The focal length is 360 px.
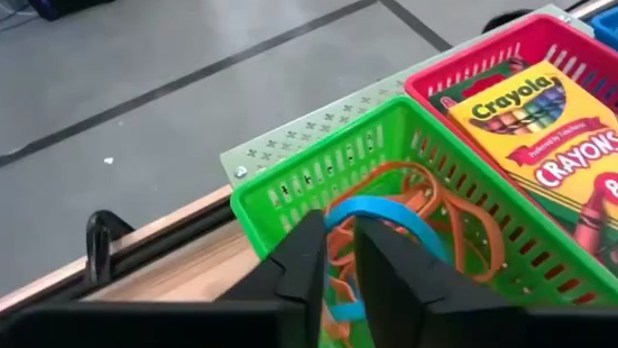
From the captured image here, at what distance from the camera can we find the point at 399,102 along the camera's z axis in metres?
0.199

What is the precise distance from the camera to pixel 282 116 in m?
1.726

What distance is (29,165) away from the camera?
1.740 m

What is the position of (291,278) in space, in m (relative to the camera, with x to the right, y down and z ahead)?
(-0.003, 0.019, 0.066)

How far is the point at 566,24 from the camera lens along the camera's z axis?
22.0 centimetres

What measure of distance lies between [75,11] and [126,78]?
3.193 feet

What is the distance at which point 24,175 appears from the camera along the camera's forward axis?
170.9 cm

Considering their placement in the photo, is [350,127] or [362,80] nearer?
[350,127]

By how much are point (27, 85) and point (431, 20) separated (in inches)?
92.74

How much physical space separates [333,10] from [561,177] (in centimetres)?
219.1

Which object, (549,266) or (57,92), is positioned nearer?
(549,266)

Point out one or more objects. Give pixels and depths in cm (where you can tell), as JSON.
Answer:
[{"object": "blue band", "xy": [348, 312]}, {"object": "red basket", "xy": [471, 61], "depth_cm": 22.0}, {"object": "green basket", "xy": [313, 176], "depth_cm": 20.0}, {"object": "crayon box", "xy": [549, 133], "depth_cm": 18.8}]

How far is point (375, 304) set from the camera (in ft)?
0.274

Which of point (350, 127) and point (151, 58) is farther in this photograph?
point (151, 58)

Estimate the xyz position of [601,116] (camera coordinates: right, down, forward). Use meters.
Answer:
(0.153, -0.030, 0.190)

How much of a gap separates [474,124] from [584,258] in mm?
82

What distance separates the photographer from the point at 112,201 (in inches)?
61.58

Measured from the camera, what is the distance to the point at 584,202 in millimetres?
168
